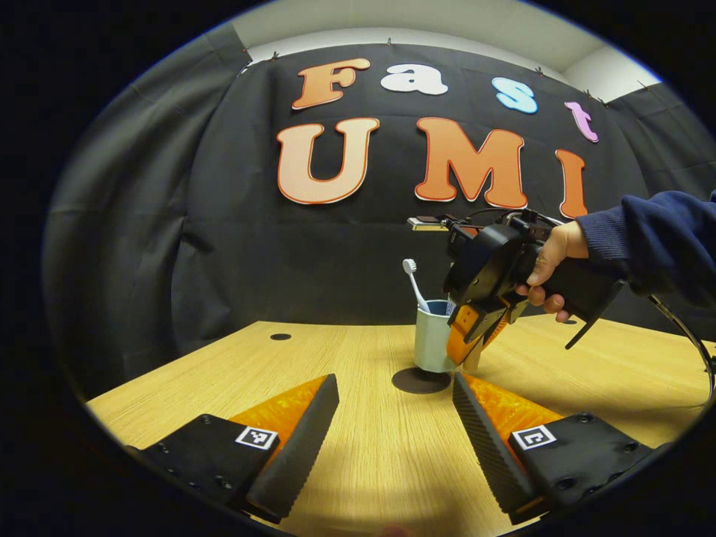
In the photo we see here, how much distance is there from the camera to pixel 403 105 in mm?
619

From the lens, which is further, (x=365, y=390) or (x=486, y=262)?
(x=365, y=390)

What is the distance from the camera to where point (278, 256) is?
0.716 meters

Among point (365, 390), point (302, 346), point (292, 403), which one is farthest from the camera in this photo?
point (302, 346)

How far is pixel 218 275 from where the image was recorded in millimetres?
648

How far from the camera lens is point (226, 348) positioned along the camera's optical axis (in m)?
0.485

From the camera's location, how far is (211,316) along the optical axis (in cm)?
62.1

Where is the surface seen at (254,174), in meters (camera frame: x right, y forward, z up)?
(-0.354, 0.685, 0.347)

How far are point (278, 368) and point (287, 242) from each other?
43.2cm

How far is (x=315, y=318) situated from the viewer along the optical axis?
2.443 ft

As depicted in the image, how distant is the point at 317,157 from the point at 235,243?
0.390 meters

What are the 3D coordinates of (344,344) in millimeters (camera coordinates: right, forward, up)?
(-39, 561, -210)

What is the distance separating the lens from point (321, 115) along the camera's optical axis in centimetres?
64.7

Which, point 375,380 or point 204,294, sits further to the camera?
point 204,294

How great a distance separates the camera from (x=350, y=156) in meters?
0.658

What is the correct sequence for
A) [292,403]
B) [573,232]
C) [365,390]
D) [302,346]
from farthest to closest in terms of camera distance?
[302,346]
[365,390]
[573,232]
[292,403]

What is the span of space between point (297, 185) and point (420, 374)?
65.9cm

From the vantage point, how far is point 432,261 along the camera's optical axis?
0.691 m

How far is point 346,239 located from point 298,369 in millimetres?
431

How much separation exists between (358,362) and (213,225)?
586 mm

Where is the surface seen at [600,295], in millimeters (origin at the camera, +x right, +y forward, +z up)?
(220, 131, -27)

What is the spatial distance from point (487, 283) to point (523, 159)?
2.499ft

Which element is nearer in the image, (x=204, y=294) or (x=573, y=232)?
(x=573, y=232)
